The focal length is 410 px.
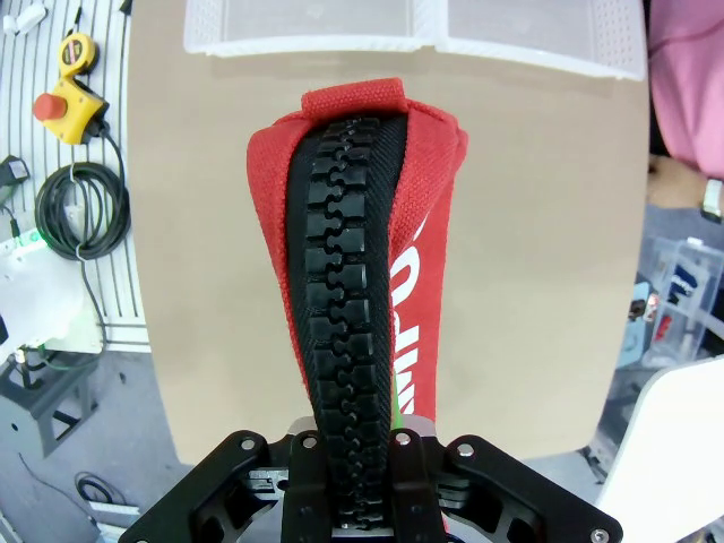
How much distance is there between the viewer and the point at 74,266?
51.6 cm

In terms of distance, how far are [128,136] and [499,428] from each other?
22.26 inches

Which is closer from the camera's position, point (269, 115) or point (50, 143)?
point (269, 115)

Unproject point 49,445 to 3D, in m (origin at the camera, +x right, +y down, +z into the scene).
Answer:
(-1.118, 0.592, 1.075)

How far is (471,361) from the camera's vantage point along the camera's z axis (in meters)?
0.462

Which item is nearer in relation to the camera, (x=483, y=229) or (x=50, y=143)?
(x=483, y=229)

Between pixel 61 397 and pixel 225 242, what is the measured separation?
130.5 centimetres

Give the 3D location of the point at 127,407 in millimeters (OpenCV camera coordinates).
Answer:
(-974, 532, 1455)

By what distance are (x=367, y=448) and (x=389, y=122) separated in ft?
0.254

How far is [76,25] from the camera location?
0.425m

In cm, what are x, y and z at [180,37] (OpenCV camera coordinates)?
(-18.7, -24.8, 34.2)

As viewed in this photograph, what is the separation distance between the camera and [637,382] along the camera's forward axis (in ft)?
4.908

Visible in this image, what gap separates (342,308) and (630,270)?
1.614ft

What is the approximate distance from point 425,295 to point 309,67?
1.038ft

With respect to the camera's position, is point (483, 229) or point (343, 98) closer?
point (343, 98)

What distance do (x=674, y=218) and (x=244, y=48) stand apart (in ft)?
5.785

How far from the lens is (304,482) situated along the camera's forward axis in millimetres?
87

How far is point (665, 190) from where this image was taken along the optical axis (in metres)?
0.475

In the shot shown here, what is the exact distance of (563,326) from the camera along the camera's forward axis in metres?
0.455

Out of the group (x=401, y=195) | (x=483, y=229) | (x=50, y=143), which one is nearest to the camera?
(x=401, y=195)

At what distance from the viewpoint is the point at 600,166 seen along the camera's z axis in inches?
15.70

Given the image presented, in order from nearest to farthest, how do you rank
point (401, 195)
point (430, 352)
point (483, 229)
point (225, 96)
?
1. point (401, 195)
2. point (430, 352)
3. point (225, 96)
4. point (483, 229)

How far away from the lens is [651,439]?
1.766 feet
